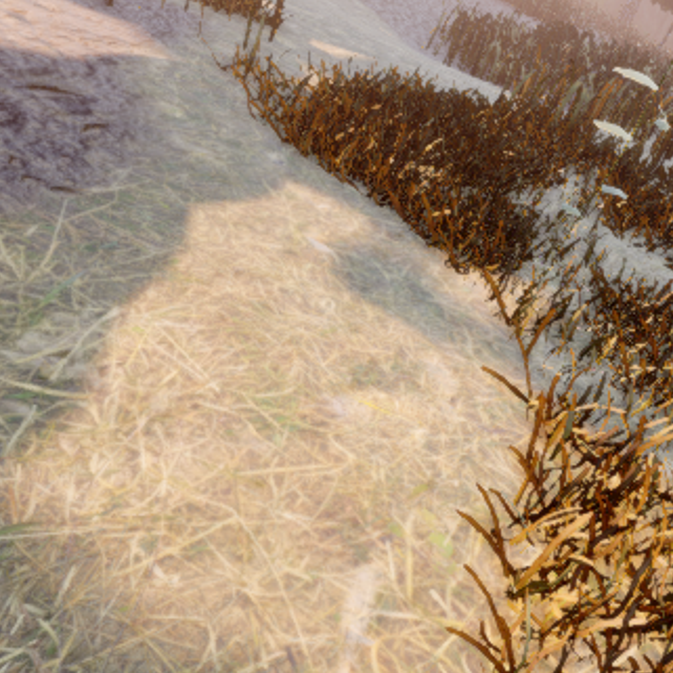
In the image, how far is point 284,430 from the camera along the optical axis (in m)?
3.20

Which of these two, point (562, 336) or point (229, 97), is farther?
point (229, 97)

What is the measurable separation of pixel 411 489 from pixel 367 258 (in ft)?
7.49

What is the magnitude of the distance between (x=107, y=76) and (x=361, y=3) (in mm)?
14751

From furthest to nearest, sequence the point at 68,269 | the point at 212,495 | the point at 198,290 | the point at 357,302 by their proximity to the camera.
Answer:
1. the point at 357,302
2. the point at 198,290
3. the point at 68,269
4. the point at 212,495

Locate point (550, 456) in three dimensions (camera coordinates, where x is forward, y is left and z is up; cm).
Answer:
(379, -124, -69)

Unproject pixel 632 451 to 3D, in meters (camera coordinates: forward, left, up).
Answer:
(3.78, -1.72, -0.67)

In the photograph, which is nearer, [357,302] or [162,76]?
[357,302]

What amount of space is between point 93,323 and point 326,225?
7.60ft

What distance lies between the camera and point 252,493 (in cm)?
283

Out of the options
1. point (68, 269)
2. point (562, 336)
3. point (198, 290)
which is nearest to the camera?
point (68, 269)

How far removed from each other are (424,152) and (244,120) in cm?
185

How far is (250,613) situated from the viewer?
2386 millimetres

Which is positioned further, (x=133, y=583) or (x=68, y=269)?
(x=68, y=269)

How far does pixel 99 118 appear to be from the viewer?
5.41 m

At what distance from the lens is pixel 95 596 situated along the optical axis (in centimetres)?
227

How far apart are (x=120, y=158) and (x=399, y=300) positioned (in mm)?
2274

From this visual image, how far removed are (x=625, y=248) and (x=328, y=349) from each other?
4954 millimetres

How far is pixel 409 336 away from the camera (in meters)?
4.32

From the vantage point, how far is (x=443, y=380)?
4.03 metres

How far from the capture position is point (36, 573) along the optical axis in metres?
2.27

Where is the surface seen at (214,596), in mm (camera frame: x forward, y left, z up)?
(2396, 420, -914)

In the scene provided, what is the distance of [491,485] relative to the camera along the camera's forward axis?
11.1 ft
